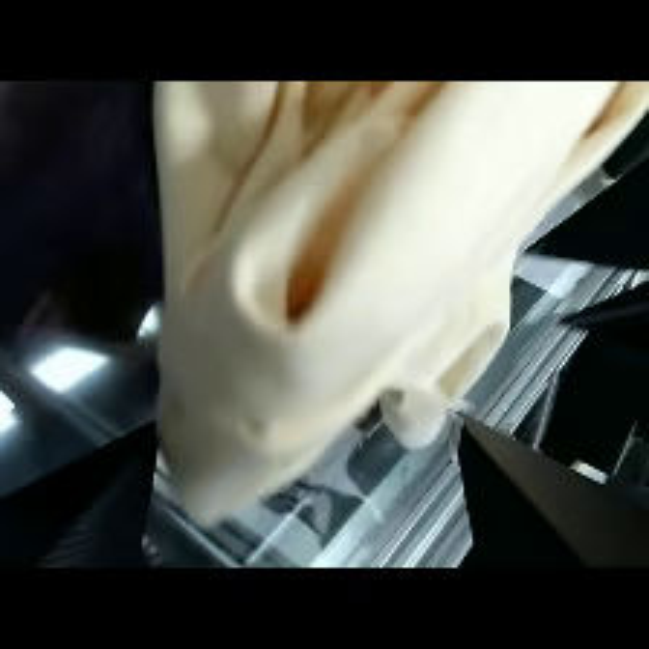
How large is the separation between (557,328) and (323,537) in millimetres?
334

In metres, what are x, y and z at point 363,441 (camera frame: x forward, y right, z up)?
(0.391, 0.034, -0.060)

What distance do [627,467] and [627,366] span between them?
0.107 m

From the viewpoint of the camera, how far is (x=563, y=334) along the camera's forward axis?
617 mm

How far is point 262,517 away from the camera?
0.344m

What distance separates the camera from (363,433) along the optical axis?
0.389 meters

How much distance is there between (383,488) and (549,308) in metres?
0.234

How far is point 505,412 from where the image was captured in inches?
22.00

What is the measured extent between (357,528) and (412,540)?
0.085 m

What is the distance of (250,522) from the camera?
338mm

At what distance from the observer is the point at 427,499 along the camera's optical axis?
49.8 cm

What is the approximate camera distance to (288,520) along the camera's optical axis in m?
0.359

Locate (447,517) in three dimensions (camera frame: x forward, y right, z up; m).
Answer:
(0.504, 0.105, -0.132)

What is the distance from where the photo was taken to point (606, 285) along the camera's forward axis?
0.673 metres

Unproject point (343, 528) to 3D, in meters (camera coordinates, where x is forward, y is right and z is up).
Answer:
(0.398, 0.023, -0.110)

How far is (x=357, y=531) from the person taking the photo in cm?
41.6
